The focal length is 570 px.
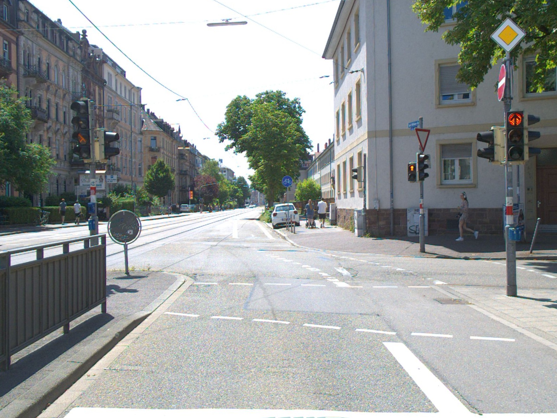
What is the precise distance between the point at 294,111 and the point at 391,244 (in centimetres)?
4466

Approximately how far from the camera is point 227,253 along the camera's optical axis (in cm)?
1788

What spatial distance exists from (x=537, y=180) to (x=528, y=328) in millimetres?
15932

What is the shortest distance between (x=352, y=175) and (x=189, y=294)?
1975cm

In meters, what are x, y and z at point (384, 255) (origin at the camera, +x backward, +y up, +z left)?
(-17.82, -1.39, -3.32)

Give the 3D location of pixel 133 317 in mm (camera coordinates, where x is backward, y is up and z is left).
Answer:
(-7340, -1336, 1865)

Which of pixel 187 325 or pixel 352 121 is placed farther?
pixel 352 121

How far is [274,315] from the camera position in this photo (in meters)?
8.10

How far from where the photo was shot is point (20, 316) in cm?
507

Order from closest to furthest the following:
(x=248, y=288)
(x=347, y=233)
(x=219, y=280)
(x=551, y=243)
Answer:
(x=248, y=288) → (x=219, y=280) → (x=551, y=243) → (x=347, y=233)

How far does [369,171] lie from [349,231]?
444 centimetres

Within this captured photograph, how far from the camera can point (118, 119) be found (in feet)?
259

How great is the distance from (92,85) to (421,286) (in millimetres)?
66955

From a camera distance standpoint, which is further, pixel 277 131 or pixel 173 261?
pixel 277 131

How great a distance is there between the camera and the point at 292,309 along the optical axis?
8562mm

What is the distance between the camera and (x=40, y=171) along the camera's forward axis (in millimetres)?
38434

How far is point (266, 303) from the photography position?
896cm

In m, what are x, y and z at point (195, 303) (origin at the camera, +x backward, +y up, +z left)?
(-9.07, -1.43, 1.33)

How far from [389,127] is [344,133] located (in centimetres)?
739

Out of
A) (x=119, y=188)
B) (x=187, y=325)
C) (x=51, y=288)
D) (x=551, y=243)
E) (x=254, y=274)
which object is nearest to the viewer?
(x=51, y=288)

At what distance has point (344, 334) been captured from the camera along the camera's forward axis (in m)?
6.97

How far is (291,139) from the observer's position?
51.5 metres

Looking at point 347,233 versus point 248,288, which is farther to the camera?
point 347,233
